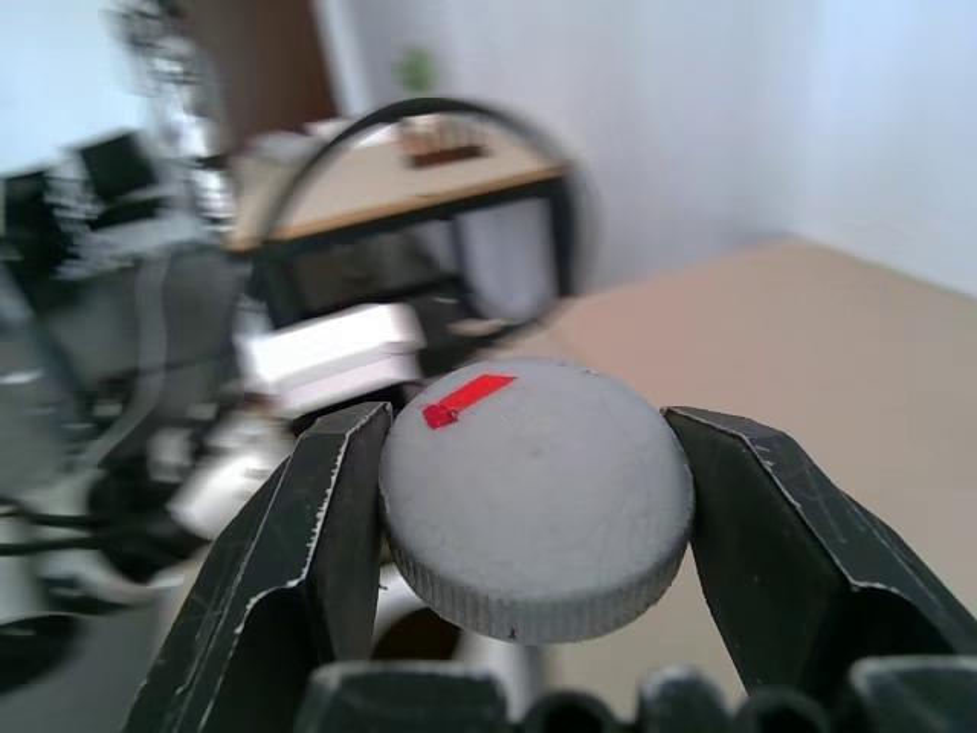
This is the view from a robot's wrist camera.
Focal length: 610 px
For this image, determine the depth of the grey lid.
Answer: About 82 mm.
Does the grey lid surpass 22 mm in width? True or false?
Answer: True.
